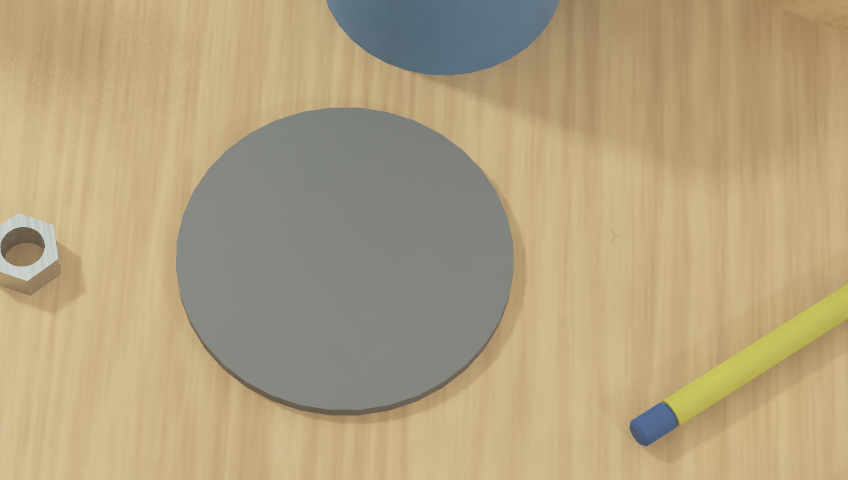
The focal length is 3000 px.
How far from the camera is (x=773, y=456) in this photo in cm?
84.9

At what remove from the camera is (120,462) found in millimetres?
843

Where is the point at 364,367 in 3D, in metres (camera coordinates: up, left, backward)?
(-0.036, 0.017, -0.854)

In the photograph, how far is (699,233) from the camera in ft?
2.888

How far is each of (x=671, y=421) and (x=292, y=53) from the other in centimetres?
16.4

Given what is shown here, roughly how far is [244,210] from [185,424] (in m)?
0.068

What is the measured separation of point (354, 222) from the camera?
87.4cm

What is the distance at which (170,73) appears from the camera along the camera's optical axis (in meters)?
0.900

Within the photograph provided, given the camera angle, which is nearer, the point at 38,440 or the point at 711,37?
the point at 38,440

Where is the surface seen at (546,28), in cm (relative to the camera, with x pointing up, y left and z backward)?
(6.4, -3.7, -91.0)

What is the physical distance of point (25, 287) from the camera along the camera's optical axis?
0.861 meters

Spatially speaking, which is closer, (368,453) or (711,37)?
(368,453)

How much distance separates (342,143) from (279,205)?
28 millimetres

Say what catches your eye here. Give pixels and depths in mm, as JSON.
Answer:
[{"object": "nut", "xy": [36, 271], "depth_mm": 858}]

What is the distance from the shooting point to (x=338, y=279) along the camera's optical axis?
0.866 m

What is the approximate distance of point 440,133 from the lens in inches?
35.16

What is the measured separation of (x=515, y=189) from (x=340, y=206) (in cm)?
5.2
